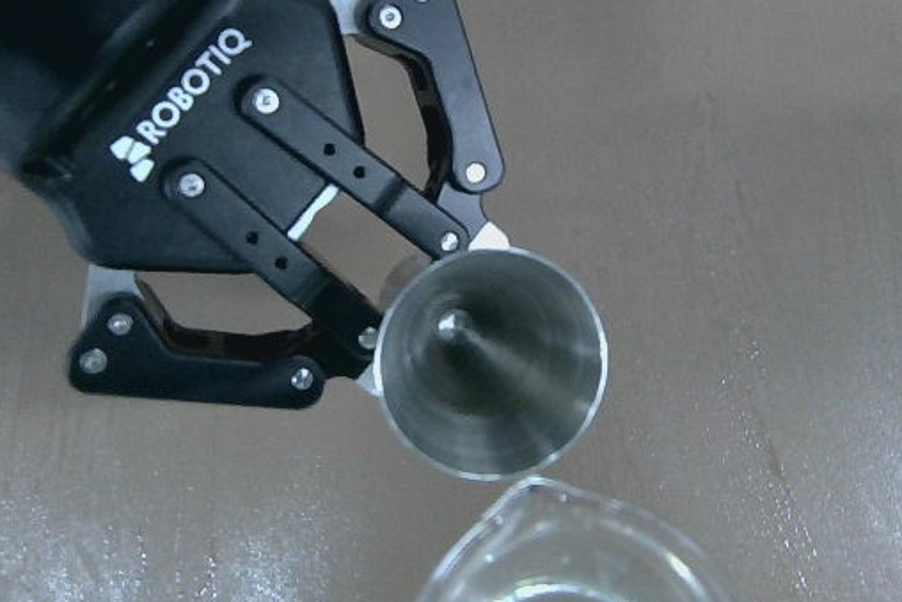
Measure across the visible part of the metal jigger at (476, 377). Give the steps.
Physical size ≈ 4.7 cm
Opposite edges: (409, 445), (574, 280)
Apparent size = sqrt((574 - 409)^2 + (445 - 280)^2) = 233 px
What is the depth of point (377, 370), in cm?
16.2
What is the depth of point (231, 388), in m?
0.20
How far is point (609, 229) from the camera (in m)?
0.38
